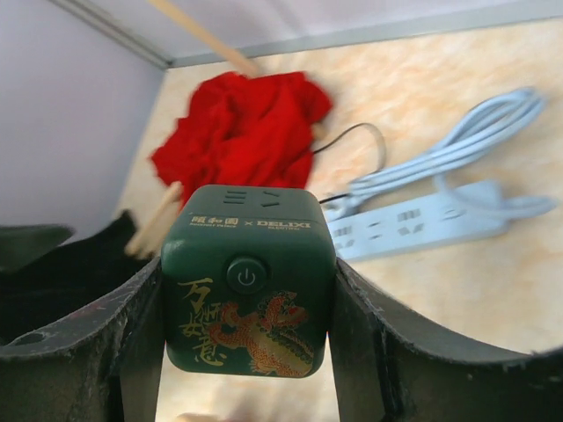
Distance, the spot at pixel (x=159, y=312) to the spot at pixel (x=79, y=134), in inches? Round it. 30 inches.
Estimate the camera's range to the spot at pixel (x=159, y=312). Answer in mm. 126 millimeters.
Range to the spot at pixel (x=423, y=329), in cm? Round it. 9 centimeters.
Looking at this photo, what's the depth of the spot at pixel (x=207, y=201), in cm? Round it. 15 centimeters.
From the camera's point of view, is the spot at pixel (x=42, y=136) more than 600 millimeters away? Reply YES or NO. YES.
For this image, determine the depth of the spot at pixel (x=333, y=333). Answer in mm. 137 millimeters.
